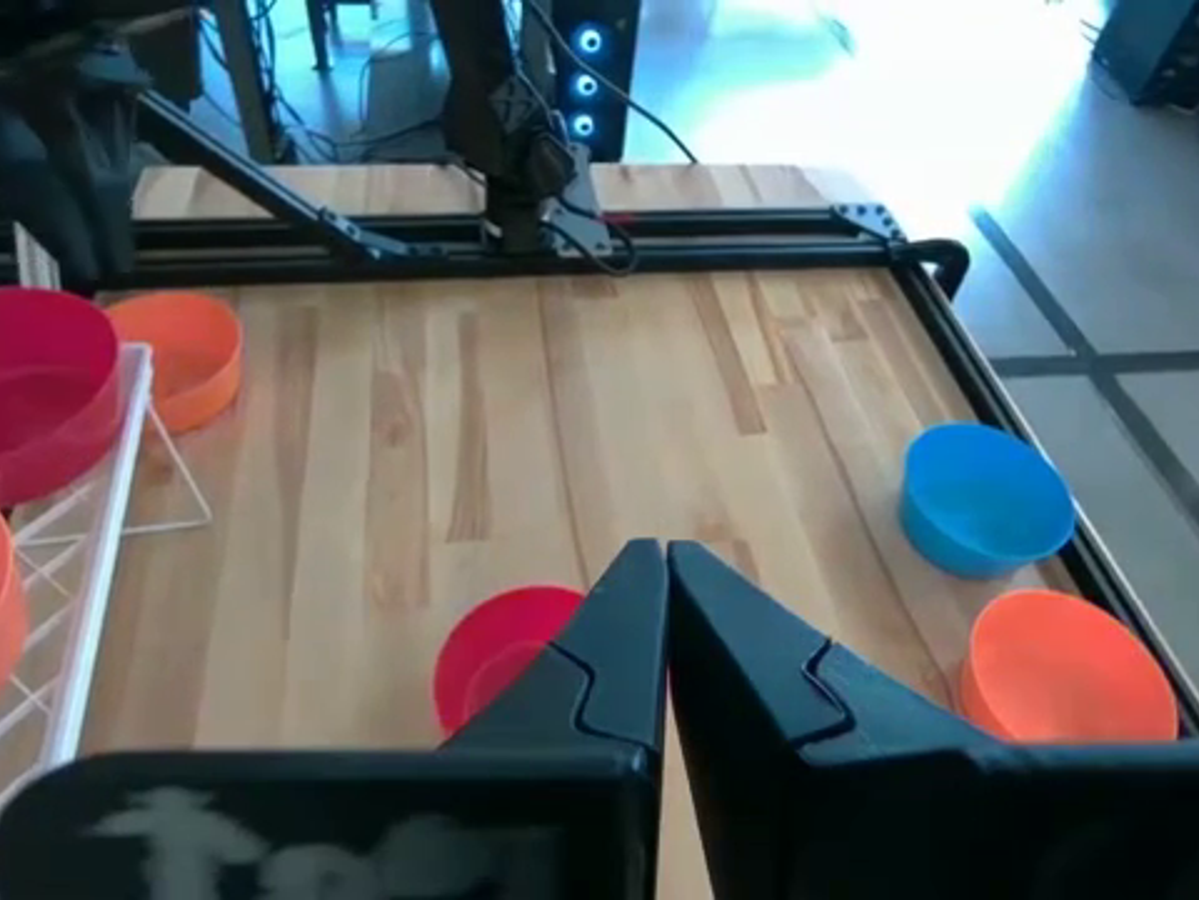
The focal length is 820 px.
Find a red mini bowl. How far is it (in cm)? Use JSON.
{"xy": [505, 628], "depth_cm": 49.2}
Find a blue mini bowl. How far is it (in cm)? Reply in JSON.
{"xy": [985, 503], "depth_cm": 60.3}
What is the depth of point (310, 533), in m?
0.550
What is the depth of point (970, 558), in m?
0.546
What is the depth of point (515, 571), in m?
0.546
